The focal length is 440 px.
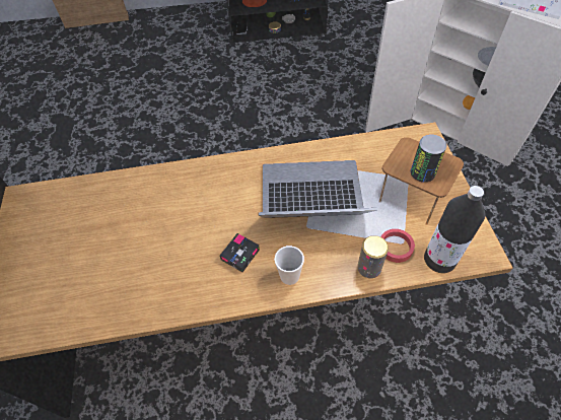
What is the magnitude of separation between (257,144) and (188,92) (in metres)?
0.61

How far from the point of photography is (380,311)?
5.993ft

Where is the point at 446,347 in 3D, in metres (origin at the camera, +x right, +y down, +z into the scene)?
(0.646, 0.533, 1.736)

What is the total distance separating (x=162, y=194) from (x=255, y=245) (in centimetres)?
36.7

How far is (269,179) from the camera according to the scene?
55.26 inches

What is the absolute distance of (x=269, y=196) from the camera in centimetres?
136.4

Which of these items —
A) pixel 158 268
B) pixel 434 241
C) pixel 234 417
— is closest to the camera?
pixel 434 241

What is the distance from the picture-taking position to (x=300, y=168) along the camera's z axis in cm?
142.3

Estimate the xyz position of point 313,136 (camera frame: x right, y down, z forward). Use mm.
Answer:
(181, -399, 2402)

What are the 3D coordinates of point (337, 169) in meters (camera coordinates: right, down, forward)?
(0.181, -0.128, 1.415)

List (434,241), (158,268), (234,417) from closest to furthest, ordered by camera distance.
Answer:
(434,241), (158,268), (234,417)

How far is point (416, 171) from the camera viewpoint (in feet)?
3.85

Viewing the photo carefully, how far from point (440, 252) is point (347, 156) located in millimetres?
469

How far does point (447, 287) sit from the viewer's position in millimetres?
1878

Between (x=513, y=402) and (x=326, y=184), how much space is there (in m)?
1.07

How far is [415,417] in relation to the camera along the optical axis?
159.9cm

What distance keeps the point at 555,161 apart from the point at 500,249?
4.285 ft

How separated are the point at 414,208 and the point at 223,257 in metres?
0.58

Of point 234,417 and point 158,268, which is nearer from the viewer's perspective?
point 158,268

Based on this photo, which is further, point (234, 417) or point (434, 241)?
point (234, 417)

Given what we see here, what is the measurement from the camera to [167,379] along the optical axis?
1.70 m

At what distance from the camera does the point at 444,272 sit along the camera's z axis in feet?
3.96
